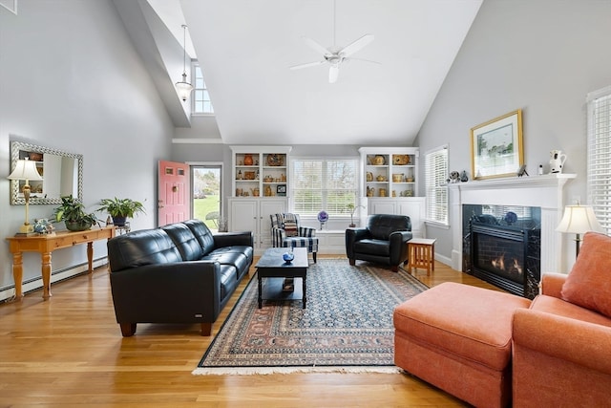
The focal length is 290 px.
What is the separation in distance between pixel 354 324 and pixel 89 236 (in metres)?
3.86

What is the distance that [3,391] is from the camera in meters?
1.86

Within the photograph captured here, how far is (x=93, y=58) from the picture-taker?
468cm

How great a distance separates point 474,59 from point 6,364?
6.30 metres

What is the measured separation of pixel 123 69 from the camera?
214 inches

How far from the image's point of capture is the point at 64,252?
13.9 feet

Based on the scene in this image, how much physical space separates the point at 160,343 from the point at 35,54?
159 inches

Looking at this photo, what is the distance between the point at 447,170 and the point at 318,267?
9.70ft

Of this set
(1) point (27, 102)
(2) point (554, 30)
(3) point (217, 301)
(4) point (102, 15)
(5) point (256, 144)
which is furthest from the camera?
(5) point (256, 144)

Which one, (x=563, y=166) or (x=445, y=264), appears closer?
(x=563, y=166)

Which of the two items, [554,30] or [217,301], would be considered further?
[554,30]

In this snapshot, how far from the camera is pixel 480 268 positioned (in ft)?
14.1

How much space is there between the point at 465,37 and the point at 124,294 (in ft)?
18.9

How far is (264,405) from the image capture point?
173cm

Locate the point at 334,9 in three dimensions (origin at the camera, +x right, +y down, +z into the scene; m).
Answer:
(0.43, -2.87, 4.20)

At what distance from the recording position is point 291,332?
103 inches

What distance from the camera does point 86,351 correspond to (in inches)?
91.6

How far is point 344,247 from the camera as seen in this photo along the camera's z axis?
625 centimetres

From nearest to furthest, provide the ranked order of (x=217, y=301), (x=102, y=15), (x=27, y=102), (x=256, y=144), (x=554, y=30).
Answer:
(x=217, y=301)
(x=554, y=30)
(x=27, y=102)
(x=102, y=15)
(x=256, y=144)

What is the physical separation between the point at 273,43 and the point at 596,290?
16.2 ft

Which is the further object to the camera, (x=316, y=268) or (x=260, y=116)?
(x=260, y=116)

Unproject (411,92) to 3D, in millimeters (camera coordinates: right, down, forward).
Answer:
(2055, -2157, 5512)

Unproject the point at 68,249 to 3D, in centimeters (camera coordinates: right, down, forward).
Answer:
(-358, 69, 431)
